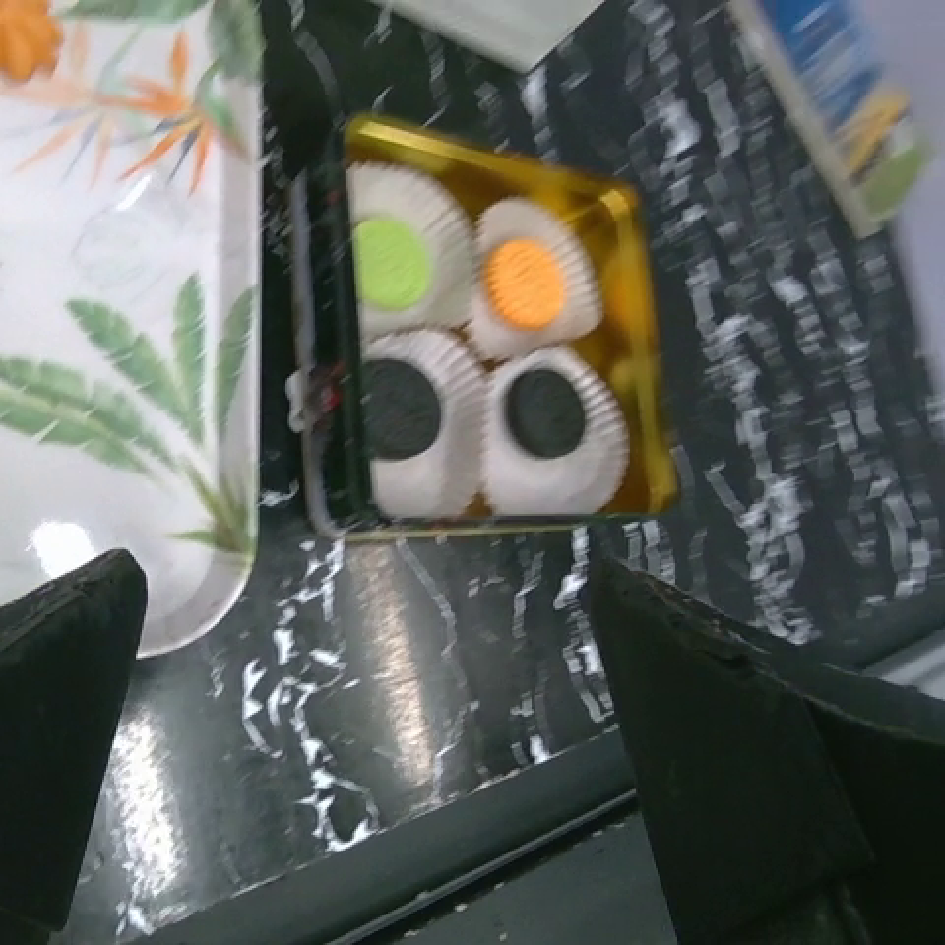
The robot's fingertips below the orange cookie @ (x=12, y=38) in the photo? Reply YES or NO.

YES.

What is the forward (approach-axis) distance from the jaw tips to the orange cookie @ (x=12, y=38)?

0.234 metres ahead.

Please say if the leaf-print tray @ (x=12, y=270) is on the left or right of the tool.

My answer: left.

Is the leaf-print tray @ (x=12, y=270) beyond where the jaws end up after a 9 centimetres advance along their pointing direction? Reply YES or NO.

YES

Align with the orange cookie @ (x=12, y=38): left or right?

Pretty sure it's left.

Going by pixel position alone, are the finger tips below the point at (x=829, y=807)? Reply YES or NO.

NO.

